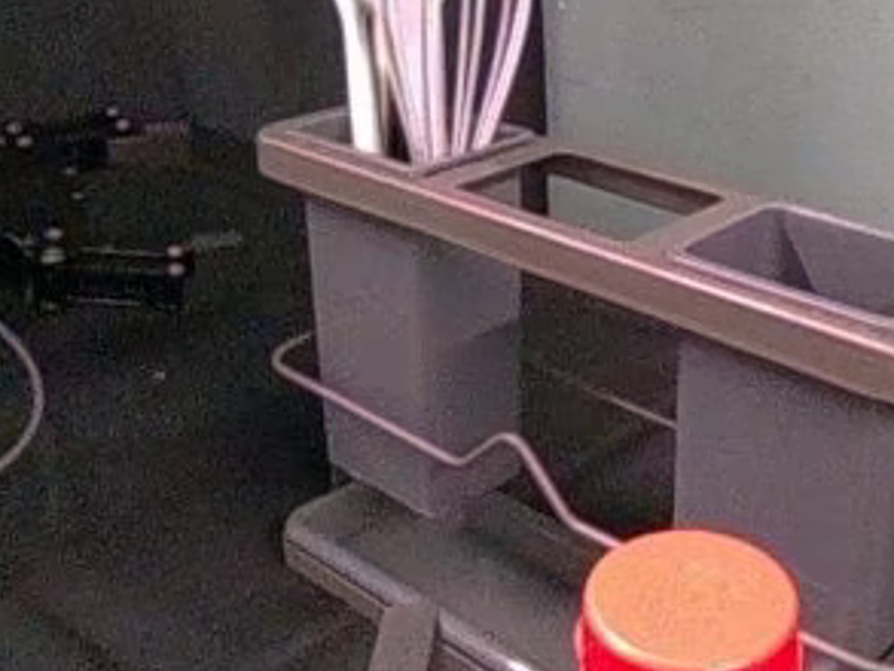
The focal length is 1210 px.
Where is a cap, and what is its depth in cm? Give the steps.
Position in the image: (688, 632)
Edges: (581, 667), (800, 667)
Apparent span = 800 - 581 = 219 px
Actual span ≈ 2.8 cm
Distance = focal length * actual span / apparent span = 1210 * 2.8 / 219 = 15.5 cm
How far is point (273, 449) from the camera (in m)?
0.499
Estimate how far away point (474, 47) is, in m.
0.352
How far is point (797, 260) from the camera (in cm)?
31.8
